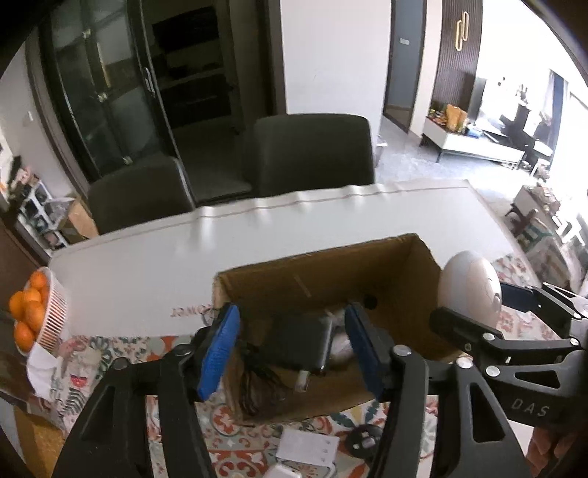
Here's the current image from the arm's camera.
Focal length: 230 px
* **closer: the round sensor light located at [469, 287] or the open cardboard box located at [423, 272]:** round sensor light
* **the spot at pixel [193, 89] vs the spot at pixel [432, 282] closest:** spot at pixel [432, 282]
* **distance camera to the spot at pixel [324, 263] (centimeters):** 24.2
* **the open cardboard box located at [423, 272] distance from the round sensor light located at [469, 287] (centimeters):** 13.9
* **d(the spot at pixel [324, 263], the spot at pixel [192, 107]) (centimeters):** 323.0
